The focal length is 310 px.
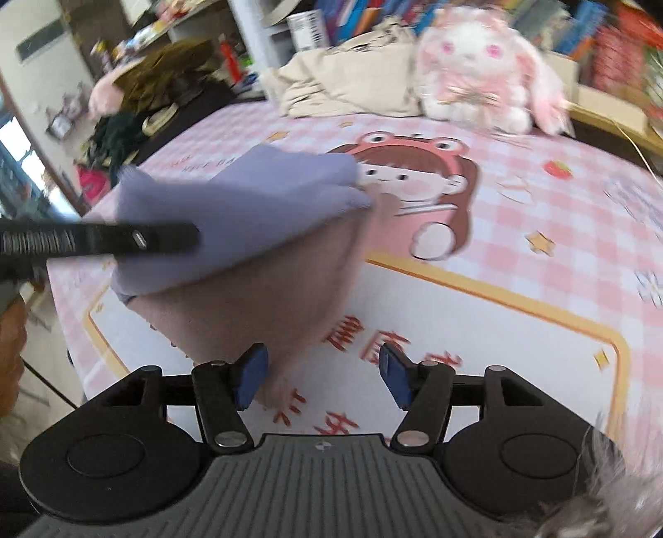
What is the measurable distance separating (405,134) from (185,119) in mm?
555

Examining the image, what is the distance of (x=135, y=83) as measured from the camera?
0.593 meters

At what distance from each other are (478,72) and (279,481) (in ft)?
1.363

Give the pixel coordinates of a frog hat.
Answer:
(450, 160)

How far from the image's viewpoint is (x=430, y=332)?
192 millimetres

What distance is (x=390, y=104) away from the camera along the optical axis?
1.299 feet

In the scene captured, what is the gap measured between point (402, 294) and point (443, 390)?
0.145 metres

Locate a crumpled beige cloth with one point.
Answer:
(352,83)

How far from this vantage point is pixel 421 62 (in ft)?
1.117

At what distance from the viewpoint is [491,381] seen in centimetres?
7.6

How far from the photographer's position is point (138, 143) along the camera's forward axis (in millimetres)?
639

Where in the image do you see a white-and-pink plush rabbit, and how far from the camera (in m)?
(477, 70), 0.277 m

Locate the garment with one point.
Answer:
(249, 207)

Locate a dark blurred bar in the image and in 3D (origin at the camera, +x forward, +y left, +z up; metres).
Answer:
(100, 244), at (0.100, 0.087, 0.012)

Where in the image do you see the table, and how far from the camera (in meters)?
(518, 257), 0.209 meters

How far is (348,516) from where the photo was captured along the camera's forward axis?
0.037 meters

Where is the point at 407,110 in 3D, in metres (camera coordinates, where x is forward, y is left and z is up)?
(0.389, -0.125, 0.239)

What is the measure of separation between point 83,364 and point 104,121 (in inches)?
32.51

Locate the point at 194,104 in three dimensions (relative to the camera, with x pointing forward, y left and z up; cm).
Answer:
(63.9, 31.4, 42.7)

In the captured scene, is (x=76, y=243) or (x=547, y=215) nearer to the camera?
(x=76, y=243)

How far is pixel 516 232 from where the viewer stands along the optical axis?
0.737 ft

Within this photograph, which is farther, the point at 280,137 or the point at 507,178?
the point at 280,137

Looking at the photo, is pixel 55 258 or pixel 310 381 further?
pixel 310 381
